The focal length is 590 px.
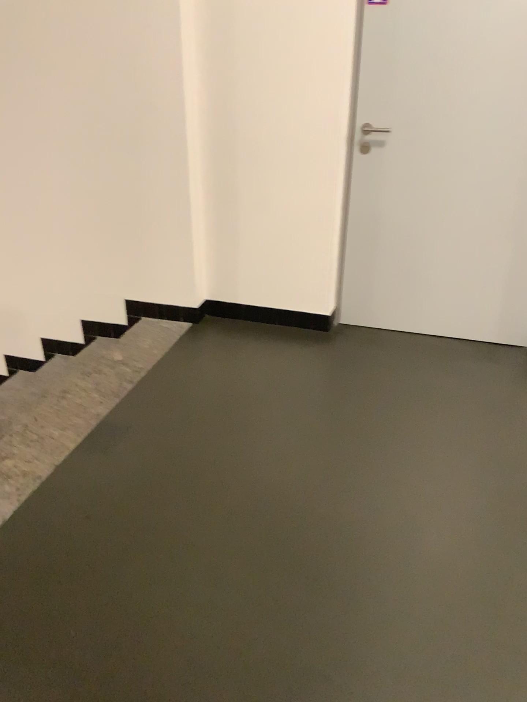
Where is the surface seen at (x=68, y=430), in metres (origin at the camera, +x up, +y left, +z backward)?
(-0.34, 0.76, -2.31)

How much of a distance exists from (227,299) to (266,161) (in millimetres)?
788

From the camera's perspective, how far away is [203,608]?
1.60 m

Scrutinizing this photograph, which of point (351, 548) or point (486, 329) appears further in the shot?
point (486, 329)

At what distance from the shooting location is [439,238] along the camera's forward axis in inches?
113

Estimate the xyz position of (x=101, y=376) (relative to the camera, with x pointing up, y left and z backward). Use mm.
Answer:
(-150, 743, -2707)

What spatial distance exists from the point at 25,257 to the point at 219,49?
5.24 feet

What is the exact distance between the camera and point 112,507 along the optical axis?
194 cm

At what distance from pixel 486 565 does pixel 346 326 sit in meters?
1.65

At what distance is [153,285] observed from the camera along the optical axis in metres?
3.21

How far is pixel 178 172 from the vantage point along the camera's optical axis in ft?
9.44

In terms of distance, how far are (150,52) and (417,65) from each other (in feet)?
3.90

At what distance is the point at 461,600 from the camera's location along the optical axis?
1634mm

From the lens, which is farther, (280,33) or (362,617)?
(280,33)

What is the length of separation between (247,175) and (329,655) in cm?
217

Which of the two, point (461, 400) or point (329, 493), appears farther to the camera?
point (461, 400)

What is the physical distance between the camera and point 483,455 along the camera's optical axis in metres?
2.21

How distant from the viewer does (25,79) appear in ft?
9.47

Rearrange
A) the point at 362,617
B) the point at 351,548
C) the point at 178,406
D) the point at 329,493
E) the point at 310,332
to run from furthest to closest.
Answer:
1. the point at 310,332
2. the point at 178,406
3. the point at 329,493
4. the point at 351,548
5. the point at 362,617

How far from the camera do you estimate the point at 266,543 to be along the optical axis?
1816 mm

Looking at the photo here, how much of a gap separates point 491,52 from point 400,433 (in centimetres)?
164

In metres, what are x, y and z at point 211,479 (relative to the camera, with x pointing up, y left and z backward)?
(-0.48, 0.18, -2.07)

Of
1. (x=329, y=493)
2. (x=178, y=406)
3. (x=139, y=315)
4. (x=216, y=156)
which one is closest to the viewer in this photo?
(x=329, y=493)
